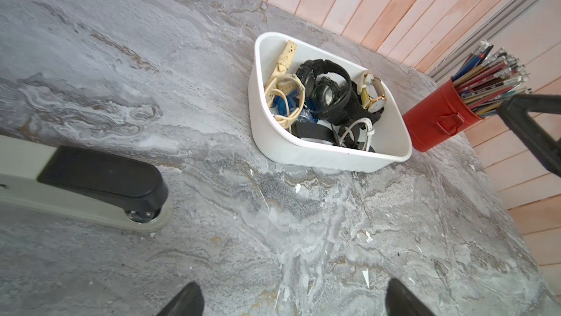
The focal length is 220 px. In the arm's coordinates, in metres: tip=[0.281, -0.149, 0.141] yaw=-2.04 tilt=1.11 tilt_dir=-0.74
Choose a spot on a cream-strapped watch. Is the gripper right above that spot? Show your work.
Cream-strapped watch: pixel (373, 104)
Spot straight below the gripper: (224, 304)
Gap right in the picture: about 0.164 m
Gap up in the picture: about 0.238 m
Picture right, in the arm's axes = (cos(yaw), sin(yaw)) = (cos(-2.04), sin(-2.04)) = (-0.452, -0.892)
Picture up, in the arm's axes = (-sin(yaw), cos(yaw)) = (0.892, -0.452)
Move = gap right * picture right + gap up * picture up = 0.164 * (-0.452, -0.892) + 0.238 * (0.892, -0.452) = (0.138, -0.254) m
Target = tip + move = (0.281, -0.149) + (0.138, -0.254) = (0.419, -0.403) m
Length of the move = sqrt(0.138^2 + (-0.254)^2) = 0.289 m
Lined up (within 0.02 m)? 0.289 >= 0.02, so no
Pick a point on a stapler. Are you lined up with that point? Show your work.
Stapler: pixel (90, 186)
Spot straight below the gripper: (224, 304)
Gap right in the picture: about -0.104 m
Gap up in the picture: about 0.055 m
Picture right, in the arm's axes = (cos(yaw), sin(yaw)) = (cos(-2.04), sin(-2.04)) = (-0.452, -0.892)
Picture up, in the arm's axes = (-sin(yaw), cos(yaw)) = (0.892, -0.452)
Move = gap right * picture right + gap up * picture up = -0.104 * (-0.452, -0.892) + 0.055 * (0.892, -0.452) = (0.096, 0.068) m
Target = tip + move = (0.281, -0.149) + (0.096, 0.068) = (0.377, -0.081) m
Length of the move = sqrt(0.096^2 + 0.068^2) = 0.118 m
Lined up (within 0.02 m)? 0.118 >= 0.02, so no
